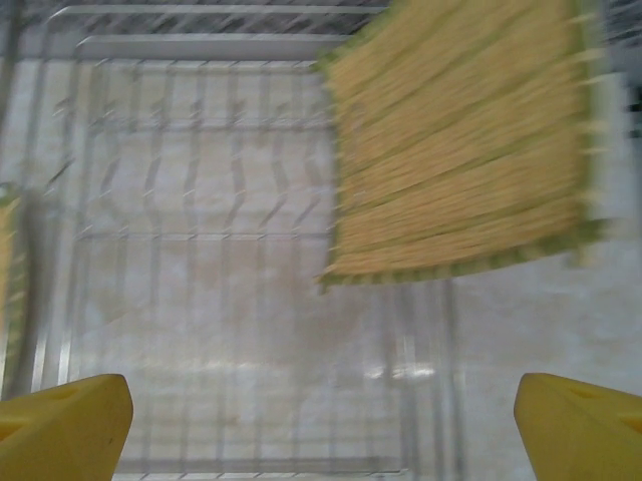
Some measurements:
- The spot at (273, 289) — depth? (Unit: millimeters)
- ~361 mm
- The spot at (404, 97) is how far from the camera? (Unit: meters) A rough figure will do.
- ~0.28 m
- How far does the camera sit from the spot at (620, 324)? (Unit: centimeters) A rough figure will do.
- ~36 cm
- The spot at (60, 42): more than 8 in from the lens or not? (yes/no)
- yes
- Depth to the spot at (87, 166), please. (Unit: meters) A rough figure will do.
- ~0.38 m
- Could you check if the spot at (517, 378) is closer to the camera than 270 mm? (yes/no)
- no
